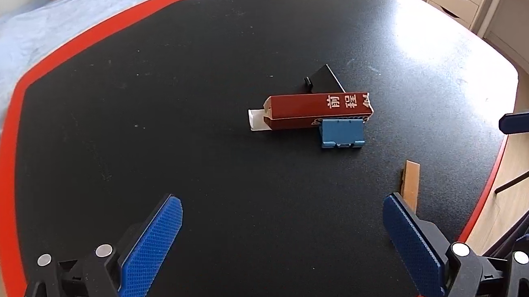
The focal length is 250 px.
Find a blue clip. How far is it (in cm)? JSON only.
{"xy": [338, 132], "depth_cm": 17.6}
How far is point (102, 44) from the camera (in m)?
0.27
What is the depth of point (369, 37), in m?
0.28
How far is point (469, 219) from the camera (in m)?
0.14
